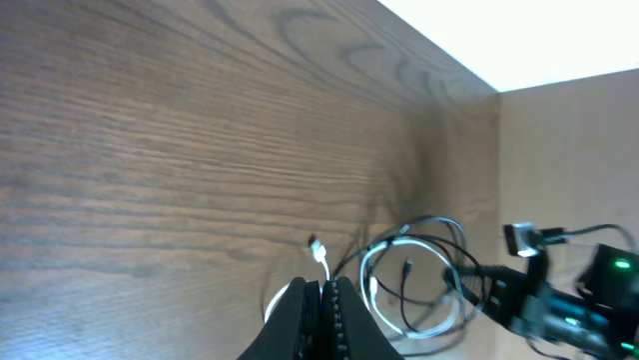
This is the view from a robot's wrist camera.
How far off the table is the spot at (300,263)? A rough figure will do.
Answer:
About 0.00 m
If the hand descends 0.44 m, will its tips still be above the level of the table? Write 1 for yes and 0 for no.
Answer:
0
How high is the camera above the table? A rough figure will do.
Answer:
About 0.27 m
